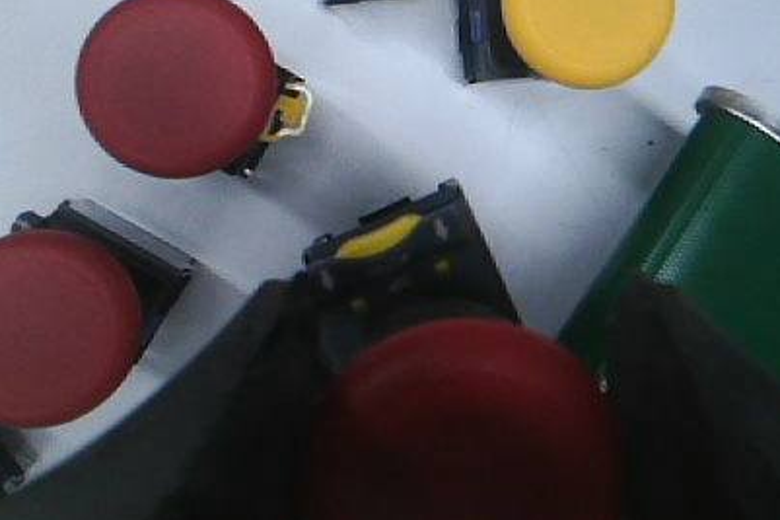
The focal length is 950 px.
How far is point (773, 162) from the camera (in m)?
0.216
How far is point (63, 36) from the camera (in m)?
0.258
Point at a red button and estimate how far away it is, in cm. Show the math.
Pixel: (177, 74)
Endpoints: (107, 13), (245, 150)
Apparent span = sqrt((245 - 107)^2 + (150 - 13)^2) = 194 px
True span: about 3.8 cm
Depth = focal length * true span / apparent span = 950 * 3.8 / 194 = 18.6 cm
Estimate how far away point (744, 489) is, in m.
0.082
